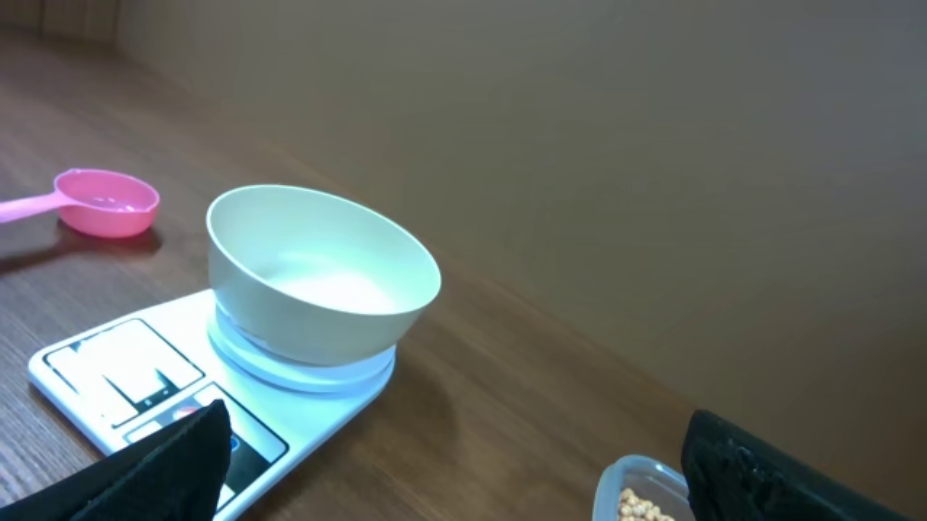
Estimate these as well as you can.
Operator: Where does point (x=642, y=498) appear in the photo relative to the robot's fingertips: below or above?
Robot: below
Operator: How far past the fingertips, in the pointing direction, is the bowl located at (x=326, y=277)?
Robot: 0.284 meters
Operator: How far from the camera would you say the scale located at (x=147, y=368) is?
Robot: 0.279 meters
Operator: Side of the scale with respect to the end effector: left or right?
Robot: left
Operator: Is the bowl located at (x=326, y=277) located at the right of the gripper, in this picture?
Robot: no
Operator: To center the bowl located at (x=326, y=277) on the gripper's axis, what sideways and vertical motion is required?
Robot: left 0.114 meters; down 0.108 meters
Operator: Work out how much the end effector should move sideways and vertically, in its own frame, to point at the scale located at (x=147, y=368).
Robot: left 0.188 meters; down 0.104 meters
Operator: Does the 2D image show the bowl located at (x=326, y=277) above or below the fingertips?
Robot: above
